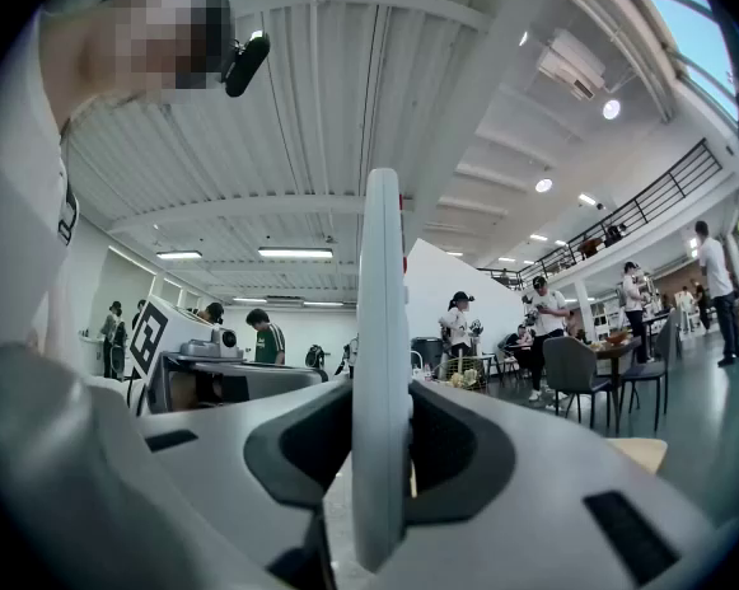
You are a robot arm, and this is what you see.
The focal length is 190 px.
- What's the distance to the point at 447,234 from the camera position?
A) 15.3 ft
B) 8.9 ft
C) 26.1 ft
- C
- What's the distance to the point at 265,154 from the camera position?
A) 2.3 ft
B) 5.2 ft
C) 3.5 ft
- B
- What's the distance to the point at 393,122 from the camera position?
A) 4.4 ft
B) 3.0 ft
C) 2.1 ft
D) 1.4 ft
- A
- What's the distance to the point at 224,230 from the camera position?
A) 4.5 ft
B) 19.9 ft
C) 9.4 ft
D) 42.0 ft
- C
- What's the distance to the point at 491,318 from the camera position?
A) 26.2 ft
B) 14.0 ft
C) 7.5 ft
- B
